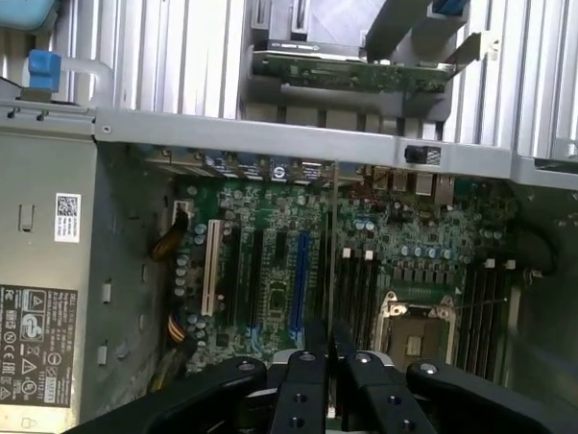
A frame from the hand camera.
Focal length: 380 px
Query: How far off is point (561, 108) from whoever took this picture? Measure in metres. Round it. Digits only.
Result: 0.38
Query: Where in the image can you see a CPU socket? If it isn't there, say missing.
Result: (414, 330)
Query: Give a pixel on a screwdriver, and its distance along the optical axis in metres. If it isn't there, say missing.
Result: missing
